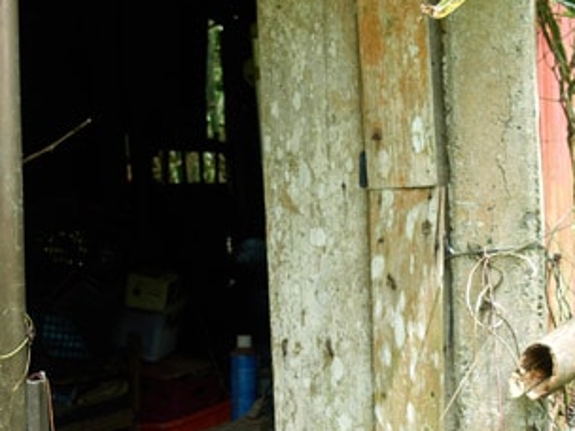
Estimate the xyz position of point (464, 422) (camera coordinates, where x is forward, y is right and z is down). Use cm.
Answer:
(254, 42, 49)

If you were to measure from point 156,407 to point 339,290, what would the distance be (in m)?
2.79

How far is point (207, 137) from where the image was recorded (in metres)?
7.44

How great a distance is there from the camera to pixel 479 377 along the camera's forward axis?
252 cm

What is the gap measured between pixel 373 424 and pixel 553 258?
796mm

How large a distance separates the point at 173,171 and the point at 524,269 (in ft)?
16.8

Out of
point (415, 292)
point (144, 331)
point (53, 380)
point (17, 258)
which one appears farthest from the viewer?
point (144, 331)

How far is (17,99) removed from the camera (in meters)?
1.97

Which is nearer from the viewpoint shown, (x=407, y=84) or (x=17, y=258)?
(x=17, y=258)

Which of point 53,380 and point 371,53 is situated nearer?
point 371,53

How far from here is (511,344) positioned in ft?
8.22

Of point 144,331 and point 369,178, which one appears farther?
point 144,331

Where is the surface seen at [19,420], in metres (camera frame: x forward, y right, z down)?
(1.98, -0.52, 0.40)

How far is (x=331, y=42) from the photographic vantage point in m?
2.69

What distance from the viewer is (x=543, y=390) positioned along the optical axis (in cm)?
238

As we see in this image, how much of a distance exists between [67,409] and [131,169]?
111 inches

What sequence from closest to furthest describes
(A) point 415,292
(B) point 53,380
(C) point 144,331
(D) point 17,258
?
(D) point 17,258
(A) point 415,292
(B) point 53,380
(C) point 144,331

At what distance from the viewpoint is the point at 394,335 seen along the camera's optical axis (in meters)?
2.59

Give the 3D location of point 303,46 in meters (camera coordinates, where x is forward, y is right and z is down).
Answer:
(2.73, 0.04, -0.43)

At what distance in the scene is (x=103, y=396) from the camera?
15.8 ft

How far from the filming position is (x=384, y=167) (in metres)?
2.61

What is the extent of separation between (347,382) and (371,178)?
1.68 feet

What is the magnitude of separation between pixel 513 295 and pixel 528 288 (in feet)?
0.13
